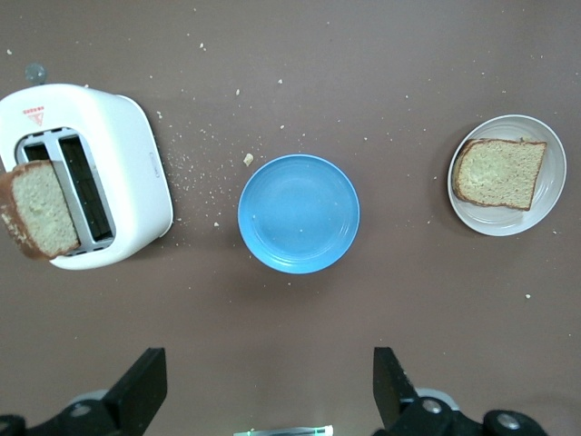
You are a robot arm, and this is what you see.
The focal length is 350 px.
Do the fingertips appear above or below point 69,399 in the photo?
above
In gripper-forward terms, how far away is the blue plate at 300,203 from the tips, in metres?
approx. 0.427m
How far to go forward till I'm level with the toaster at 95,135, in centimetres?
approx. 25.0cm
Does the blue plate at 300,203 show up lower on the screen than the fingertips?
no
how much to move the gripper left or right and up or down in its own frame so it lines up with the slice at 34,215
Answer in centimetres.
left by 26.3cm, up by 5.1cm
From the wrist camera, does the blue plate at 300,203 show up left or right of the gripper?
right
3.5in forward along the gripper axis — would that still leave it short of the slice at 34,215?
yes
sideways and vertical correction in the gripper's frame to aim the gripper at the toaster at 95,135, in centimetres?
left by 21.8cm, up by 14.0cm
